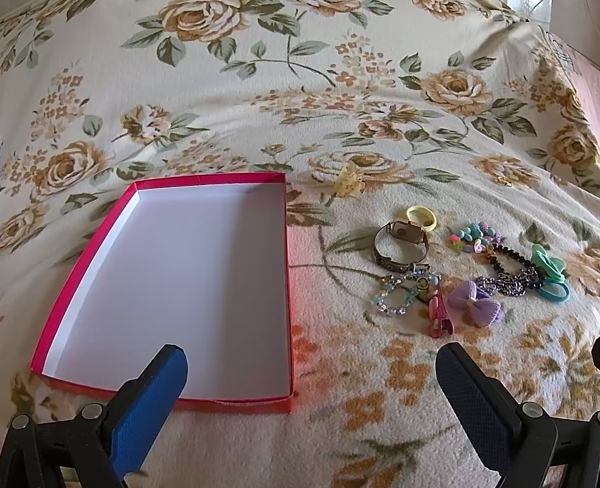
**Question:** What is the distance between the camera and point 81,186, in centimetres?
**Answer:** 42.8 centimetres from the camera.

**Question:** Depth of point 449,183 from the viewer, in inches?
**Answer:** It's 15.1 inches away.

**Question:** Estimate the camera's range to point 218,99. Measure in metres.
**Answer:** Somewhere near 0.527 metres.

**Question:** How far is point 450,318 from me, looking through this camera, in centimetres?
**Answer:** Roughly 22.4 centimetres.

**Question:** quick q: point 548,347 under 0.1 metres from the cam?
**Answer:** No.

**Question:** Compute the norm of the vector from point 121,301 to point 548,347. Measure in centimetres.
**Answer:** 38.6 centimetres

